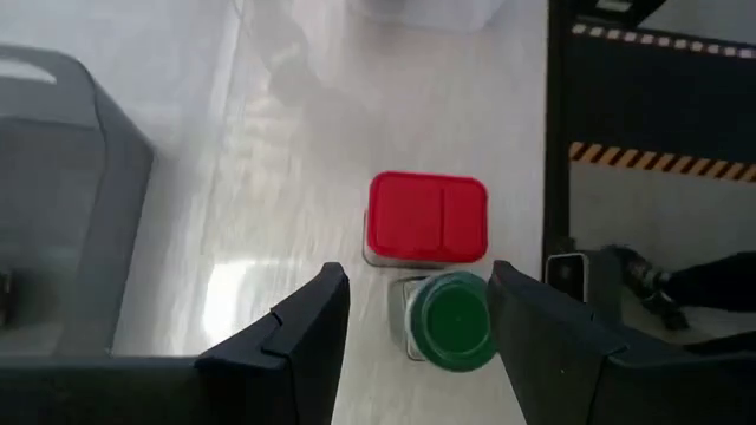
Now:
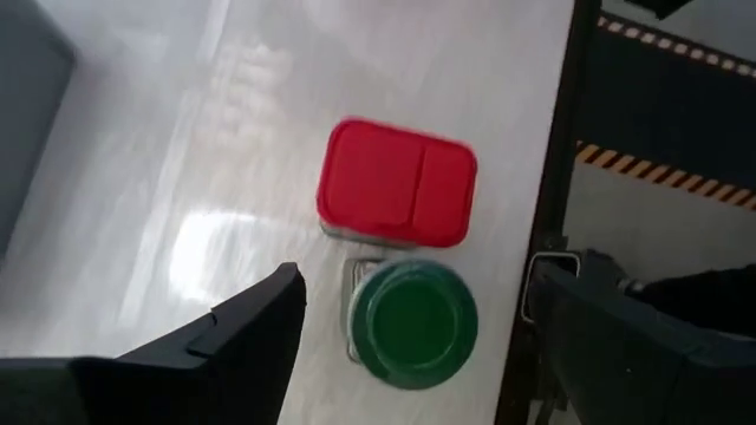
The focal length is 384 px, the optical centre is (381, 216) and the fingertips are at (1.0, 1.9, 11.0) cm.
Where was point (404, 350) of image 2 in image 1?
[452, 341]
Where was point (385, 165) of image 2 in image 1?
[416, 204]
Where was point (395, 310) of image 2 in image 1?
[442, 312]
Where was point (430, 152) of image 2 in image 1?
[448, 189]
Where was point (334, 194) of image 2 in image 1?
[381, 232]
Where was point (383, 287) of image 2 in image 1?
[430, 295]
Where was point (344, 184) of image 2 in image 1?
[387, 224]
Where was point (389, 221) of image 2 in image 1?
[425, 247]
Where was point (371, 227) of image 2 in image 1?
[412, 253]
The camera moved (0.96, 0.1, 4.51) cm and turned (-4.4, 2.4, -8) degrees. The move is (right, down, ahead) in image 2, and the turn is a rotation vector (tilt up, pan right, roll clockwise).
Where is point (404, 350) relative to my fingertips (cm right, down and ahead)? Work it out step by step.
Match in image 1: (452, 341)
Lens distortion: small
Without the rotation = (452, 341) rotated by (4.4, -2.4, 8) degrees = (419, 316)
Disparity in y = 316 - 350 = -34 px
Pixels from centre = 316 - 216 = 100 px
Depth = (focal length * move down - pixels from centre * move ahead) / disparity = (384 * 0.1 - 100 * 4.51) / (-34) = (38.4 - 451) / (-34) = -412.6 / (-34) = 12.1 cm
Right of the camera = (x - centre x) * depth / focal length = (404 - 381) * 12.1 / 384 = 0.7 cm
Down from the camera = (y - centre y) * depth / focal length = (350 - 216) * 12.1 / 384 = 4.2 cm
Offset = (right, down, depth) - fingertips = (0.7, 4.2, 12.1) - (1.0, 1.9, 11.0) = (-0.3, 2.3, 1.1) cm
If I closed now, would that point be between the fingertips? no
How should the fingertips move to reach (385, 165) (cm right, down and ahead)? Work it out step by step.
Match in image 1: (416, 204)
Lens distortion: small
Without the rotation = (416, 204) rotated by (4.4, -2.4, 8) degrees = (403, 178)
Disparity in x = 403 - 385 = 18 px
Pixels from centre = 403 - 381 = 22 px
Depth = (focal length * move right - pixels from centre * move ahead) / disparity = (384 * 0.96 - 22 * 4.51) / 18 = (368.64 - 99.22) / 18 = 269.42 / 18 = 15.0 cm
Right of the camera = (x - centre x) * depth / focal length = (385 - 381) * 15.0 / 384 = 0.2 cm
Down from the camera = (y - centre y) * depth / focal length = (165 - 216) * 15.0 / 384 = -2.0 cm
Offset = (right, down, depth) - fingertips = (0.2, -2.0, 15.0) - (1.0, 1.9, 11.0) = (-0.8, -3.9, 4.0) cm
If I closed now, would that point be between the fingertips? no
